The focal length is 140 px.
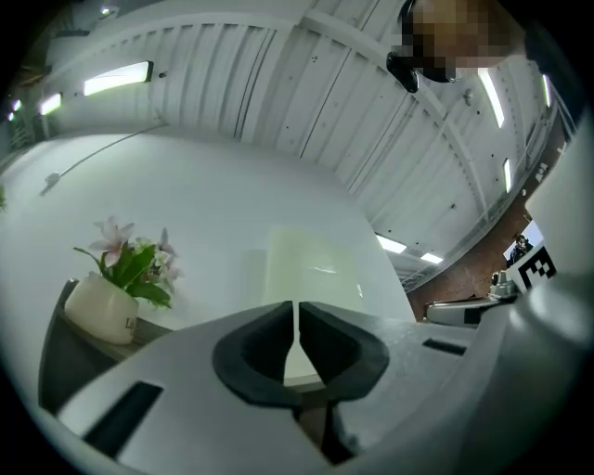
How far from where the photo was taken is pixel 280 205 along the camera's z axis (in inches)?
24.69

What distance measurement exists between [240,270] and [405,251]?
3639mm

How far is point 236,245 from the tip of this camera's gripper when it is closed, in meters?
0.347

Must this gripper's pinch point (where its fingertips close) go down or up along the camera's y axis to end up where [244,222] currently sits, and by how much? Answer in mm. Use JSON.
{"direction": "up", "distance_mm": 102}

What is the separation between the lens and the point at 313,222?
64.0cm

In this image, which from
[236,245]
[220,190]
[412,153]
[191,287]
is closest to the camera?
[191,287]

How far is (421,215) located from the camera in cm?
208.5

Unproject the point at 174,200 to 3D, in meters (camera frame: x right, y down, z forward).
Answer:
(-0.444, -0.127, 0.400)

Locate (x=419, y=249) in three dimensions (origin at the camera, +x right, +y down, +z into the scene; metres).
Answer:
(3.034, 0.327, 2.810)

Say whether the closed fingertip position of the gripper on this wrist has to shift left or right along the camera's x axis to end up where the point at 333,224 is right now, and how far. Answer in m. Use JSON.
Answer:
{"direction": "right", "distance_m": 0.177}

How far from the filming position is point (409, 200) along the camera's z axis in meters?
1.867

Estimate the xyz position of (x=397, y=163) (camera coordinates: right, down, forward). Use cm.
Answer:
(128.4, -92.8, 145.1)

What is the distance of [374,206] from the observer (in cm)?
194.0

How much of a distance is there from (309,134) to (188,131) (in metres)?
1.170

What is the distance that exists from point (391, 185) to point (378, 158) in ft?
1.591

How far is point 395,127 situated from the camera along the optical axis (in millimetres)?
1140

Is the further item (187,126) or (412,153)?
(412,153)

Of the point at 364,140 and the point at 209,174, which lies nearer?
the point at 209,174

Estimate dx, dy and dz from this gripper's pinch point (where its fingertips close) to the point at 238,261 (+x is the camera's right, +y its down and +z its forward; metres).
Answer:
(-0.170, 0.017, 0.258)

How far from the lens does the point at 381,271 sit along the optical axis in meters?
0.584

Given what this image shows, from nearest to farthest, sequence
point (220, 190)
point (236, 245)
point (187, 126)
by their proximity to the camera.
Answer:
1. point (236, 245)
2. point (220, 190)
3. point (187, 126)

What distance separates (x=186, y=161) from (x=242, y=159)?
359 millimetres

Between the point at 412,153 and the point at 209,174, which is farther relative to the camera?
the point at 412,153

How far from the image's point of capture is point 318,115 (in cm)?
111.2

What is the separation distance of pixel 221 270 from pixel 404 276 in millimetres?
5059

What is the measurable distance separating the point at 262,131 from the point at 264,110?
7.92 inches

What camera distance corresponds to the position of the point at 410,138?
1.204 meters
